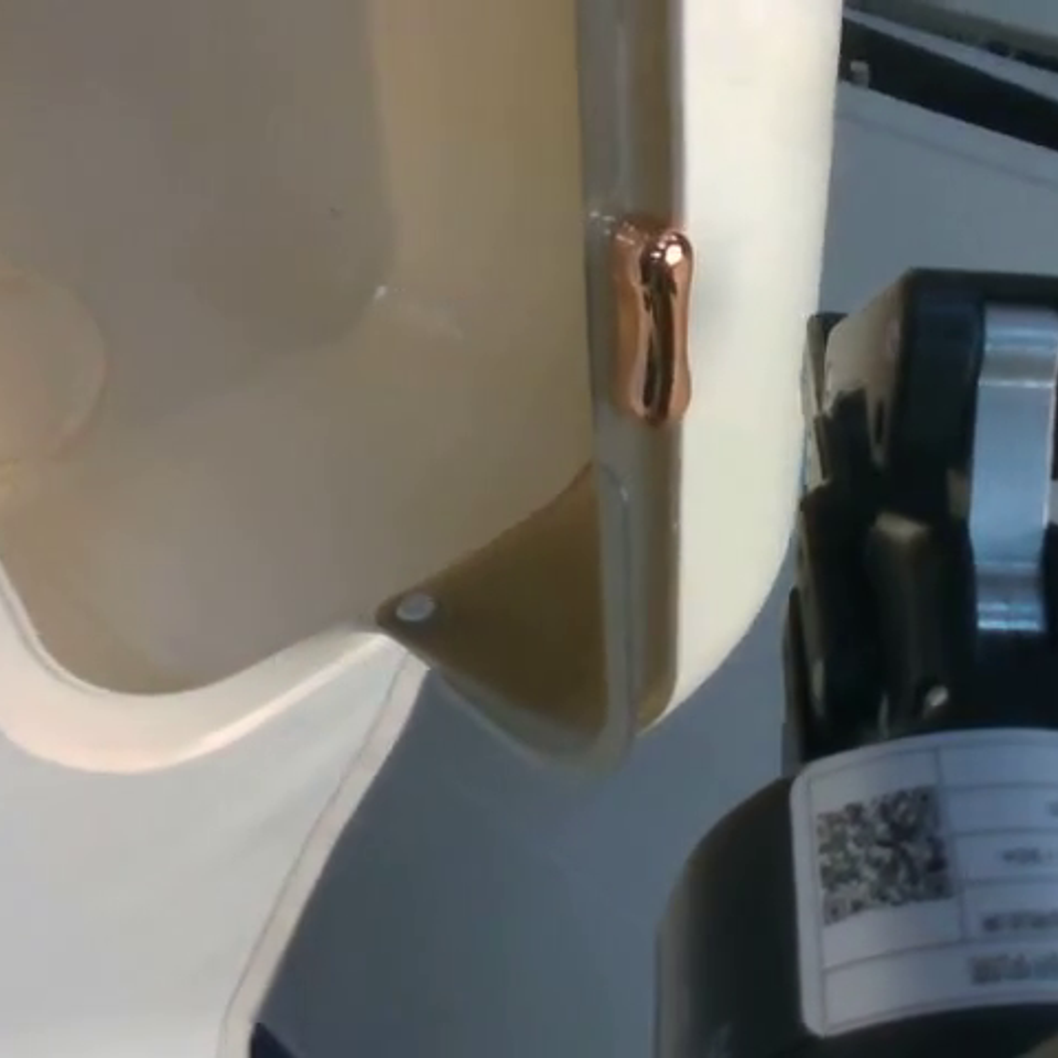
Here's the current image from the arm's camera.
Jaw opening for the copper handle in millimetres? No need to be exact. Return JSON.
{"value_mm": 13}

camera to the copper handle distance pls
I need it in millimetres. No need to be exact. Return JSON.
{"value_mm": 253}

